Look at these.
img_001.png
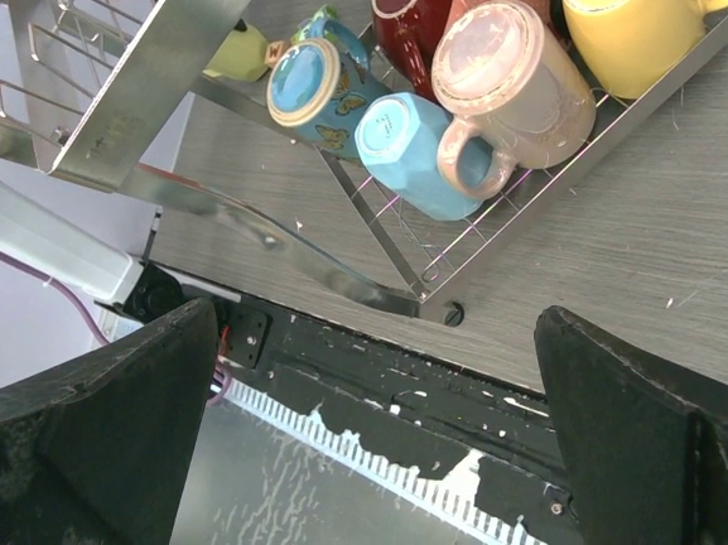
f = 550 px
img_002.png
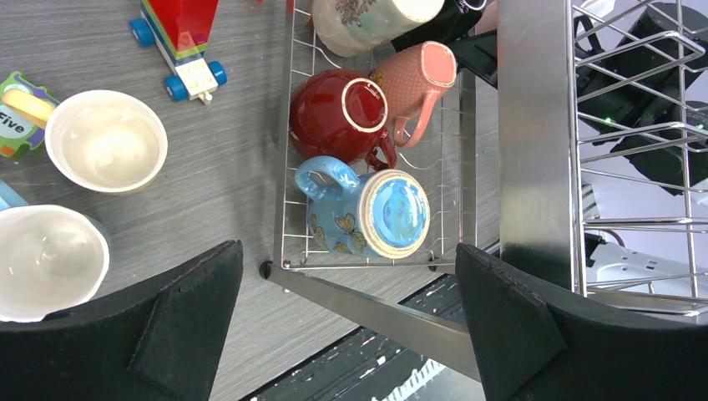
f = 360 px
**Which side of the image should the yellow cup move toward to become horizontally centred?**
right

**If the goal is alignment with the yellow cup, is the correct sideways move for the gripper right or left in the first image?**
right

